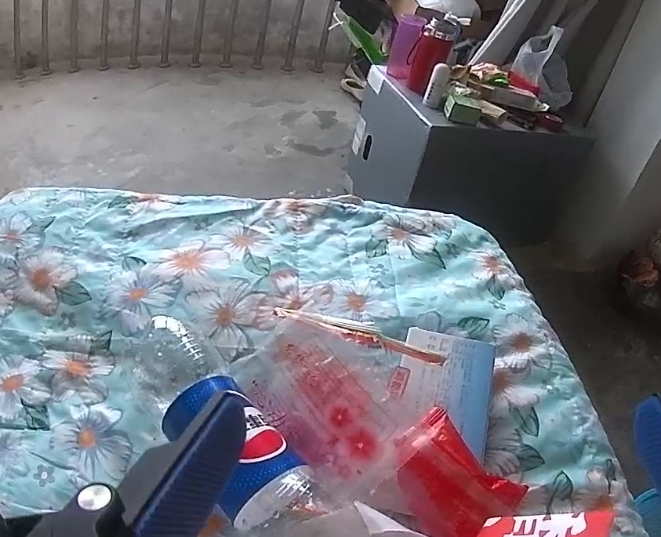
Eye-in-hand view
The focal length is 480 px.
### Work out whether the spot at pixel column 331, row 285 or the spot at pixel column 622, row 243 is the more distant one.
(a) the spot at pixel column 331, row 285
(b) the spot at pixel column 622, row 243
(b)

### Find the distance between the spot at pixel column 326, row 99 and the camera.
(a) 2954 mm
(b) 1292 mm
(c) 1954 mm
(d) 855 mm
(c)

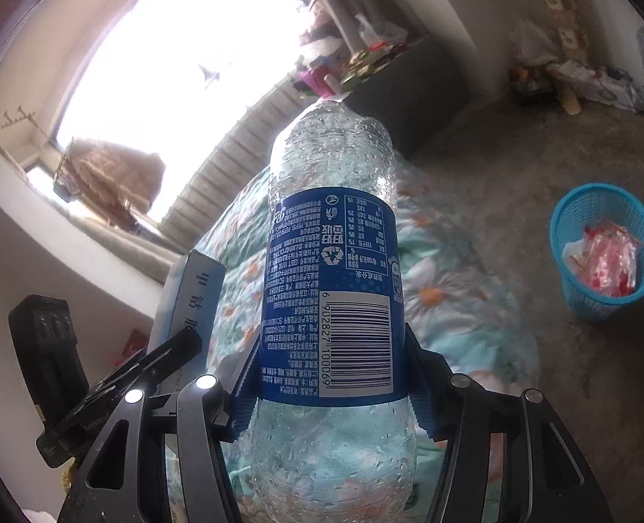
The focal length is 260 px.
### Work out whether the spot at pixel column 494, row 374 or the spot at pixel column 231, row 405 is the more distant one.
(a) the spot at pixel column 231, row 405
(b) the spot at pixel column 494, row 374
(b)

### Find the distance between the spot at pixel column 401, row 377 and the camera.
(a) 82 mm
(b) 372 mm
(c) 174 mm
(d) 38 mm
(a)

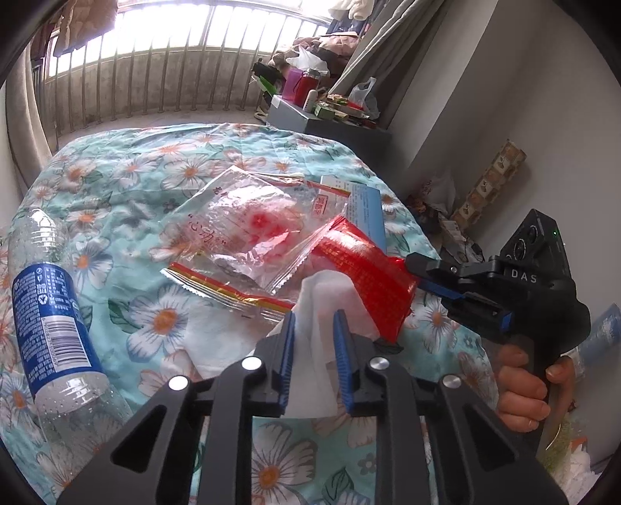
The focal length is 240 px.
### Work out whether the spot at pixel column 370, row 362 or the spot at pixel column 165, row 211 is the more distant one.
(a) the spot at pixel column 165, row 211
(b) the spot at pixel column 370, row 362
(a)

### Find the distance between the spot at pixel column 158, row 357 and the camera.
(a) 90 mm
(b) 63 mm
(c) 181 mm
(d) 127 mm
(d)

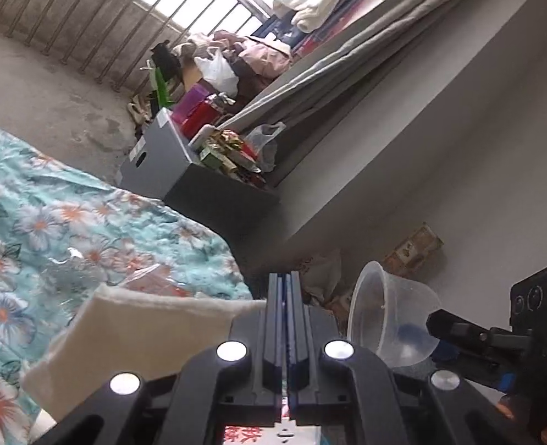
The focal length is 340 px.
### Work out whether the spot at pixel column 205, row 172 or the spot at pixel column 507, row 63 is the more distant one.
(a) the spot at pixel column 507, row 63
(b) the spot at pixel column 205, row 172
(a)

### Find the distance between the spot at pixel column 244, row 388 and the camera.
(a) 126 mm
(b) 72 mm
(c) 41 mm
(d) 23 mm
(b)

